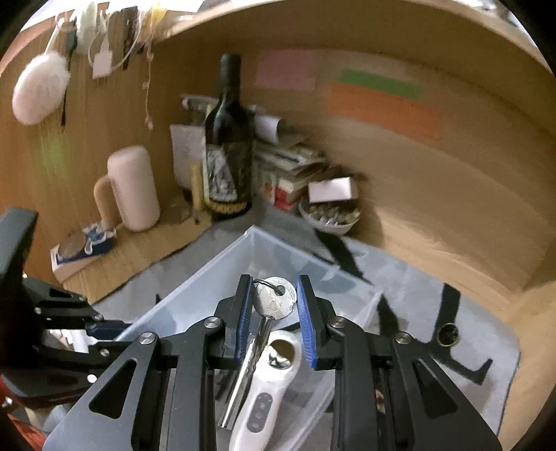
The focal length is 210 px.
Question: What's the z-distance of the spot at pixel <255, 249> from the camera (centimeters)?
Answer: 26.0 cm.

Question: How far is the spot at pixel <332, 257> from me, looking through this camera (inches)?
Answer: 12.7 in.

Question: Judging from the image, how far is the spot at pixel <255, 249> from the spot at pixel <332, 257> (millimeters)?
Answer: 132 mm.

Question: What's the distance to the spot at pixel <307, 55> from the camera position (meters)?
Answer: 0.296 m.

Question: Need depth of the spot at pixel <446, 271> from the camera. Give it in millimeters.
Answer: 306 mm.

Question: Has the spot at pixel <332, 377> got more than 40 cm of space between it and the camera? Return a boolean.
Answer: False

